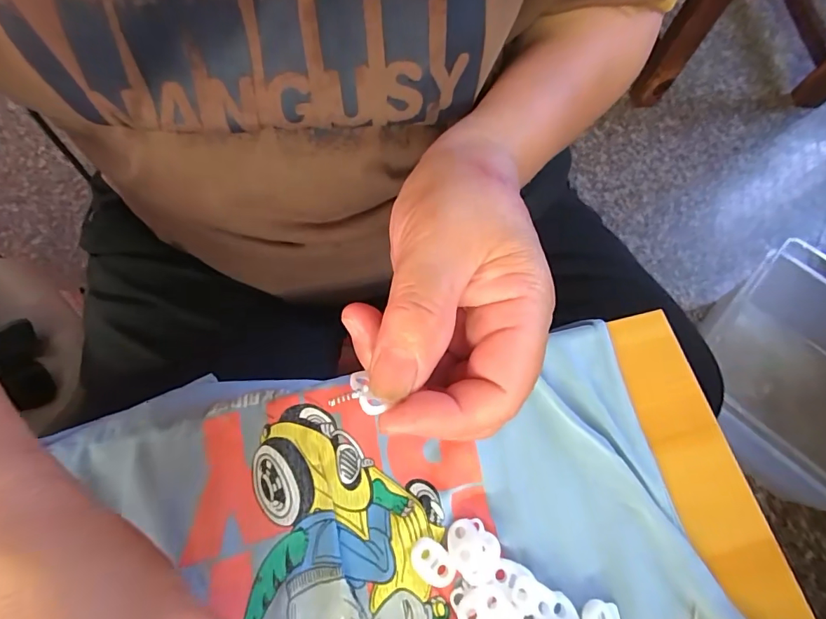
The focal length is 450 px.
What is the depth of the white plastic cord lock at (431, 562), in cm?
20.4
